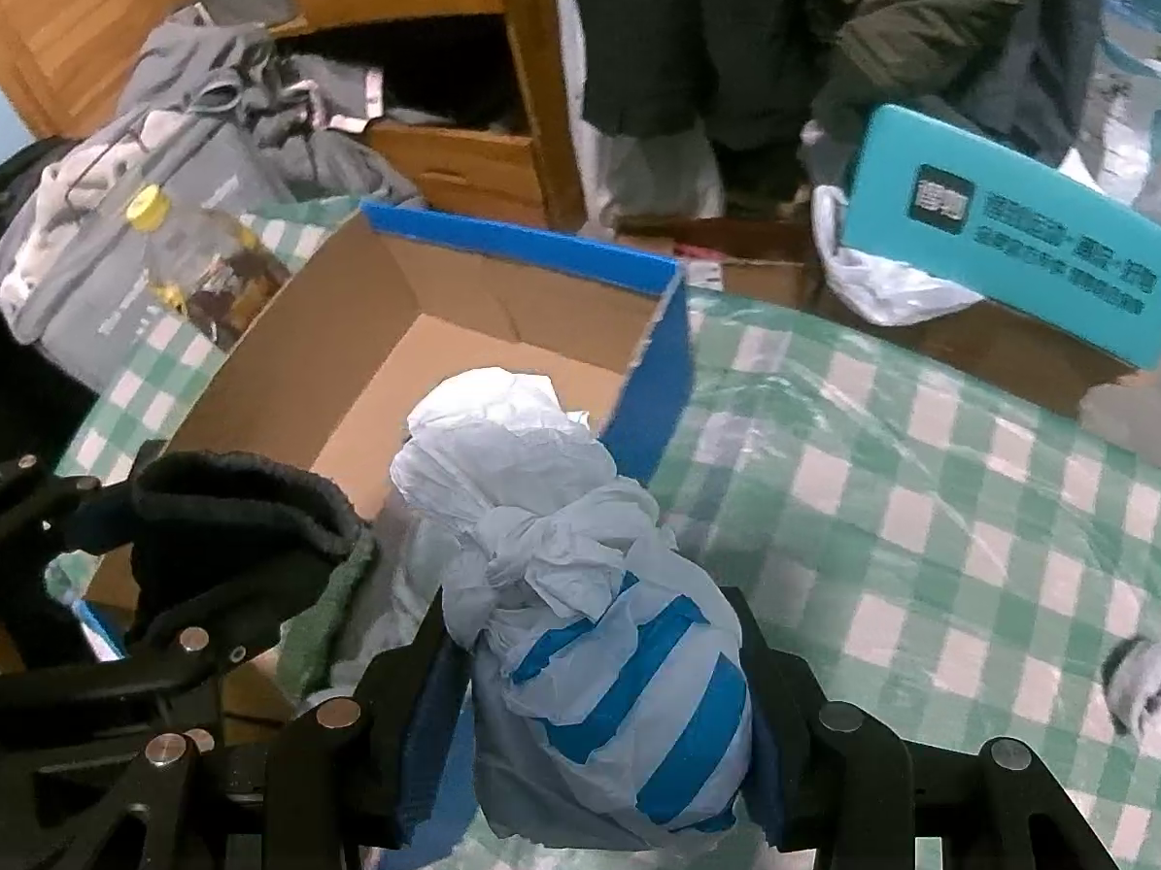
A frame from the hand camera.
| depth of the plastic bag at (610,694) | 8.1 cm |
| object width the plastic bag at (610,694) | 4.5 cm |
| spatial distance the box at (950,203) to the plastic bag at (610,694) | 48.9 cm |
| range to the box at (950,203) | 39.3 cm |
